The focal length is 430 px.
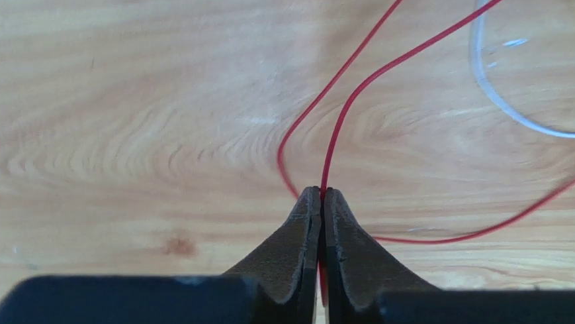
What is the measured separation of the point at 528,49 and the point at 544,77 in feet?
0.05

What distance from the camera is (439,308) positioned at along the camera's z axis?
3.1 cm

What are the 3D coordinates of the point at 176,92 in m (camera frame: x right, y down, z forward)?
(-0.052, -0.033, 0.209)

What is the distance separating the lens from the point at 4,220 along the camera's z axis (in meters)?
0.25

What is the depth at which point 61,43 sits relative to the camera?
206 millimetres

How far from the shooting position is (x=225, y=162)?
0.22 metres

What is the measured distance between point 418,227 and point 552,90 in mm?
94

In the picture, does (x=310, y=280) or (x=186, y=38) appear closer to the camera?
(x=310, y=280)

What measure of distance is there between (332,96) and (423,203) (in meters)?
0.07

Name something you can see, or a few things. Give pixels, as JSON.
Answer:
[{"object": "white cable", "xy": [480, 52]}, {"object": "red cable", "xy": [329, 152]}]

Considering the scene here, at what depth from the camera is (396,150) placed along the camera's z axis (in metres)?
0.21

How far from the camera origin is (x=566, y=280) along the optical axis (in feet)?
0.74

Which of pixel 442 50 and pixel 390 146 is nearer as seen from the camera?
pixel 442 50

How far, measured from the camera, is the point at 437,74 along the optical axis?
7.52 inches

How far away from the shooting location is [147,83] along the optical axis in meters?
0.21

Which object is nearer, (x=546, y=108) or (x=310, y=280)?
(x=310, y=280)

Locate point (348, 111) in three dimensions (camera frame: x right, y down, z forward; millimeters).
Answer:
(29, -24, 203)

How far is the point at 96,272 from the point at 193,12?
0.524 ft
